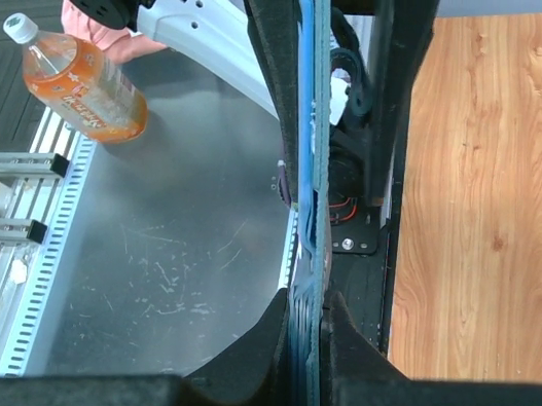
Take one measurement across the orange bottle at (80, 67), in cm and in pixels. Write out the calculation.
Actual size ≈ 9.8 cm
Edge pixels: (50, 105), (97, 47)
Size in the image = √((97 − 50)² + (105 − 47)²) = 75 px
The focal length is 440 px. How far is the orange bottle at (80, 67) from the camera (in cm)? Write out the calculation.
Depth = focal length × actual size / size in the image = 440 × 9.8 / 75 = 57.5 cm
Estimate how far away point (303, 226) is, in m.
0.113
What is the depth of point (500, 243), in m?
0.512
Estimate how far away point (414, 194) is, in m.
0.554
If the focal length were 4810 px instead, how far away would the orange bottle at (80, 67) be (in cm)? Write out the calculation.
Depth = focal length × actual size / size in the image = 4810 × 9.8 / 75 = 628.5 cm
